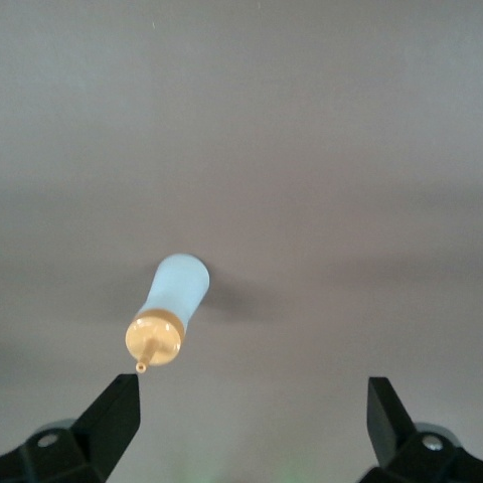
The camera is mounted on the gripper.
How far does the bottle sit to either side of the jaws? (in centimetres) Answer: 10.7 cm left
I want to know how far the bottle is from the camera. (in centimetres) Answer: approx. 36.7 cm
